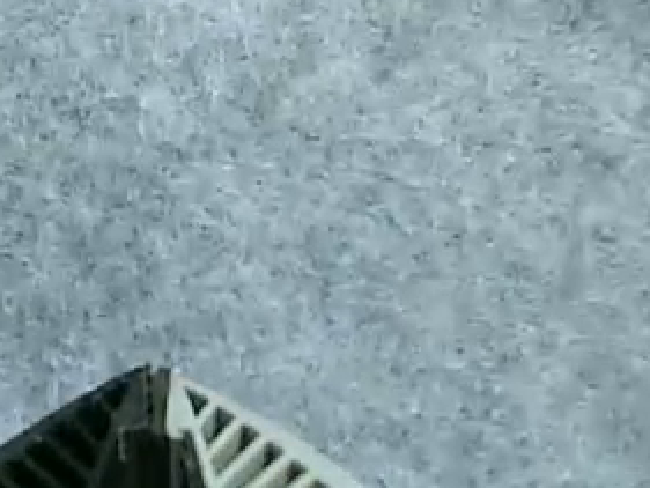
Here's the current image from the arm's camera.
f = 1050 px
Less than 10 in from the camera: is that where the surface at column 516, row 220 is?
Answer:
yes
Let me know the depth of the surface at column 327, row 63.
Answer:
Its depth is about 155 mm.
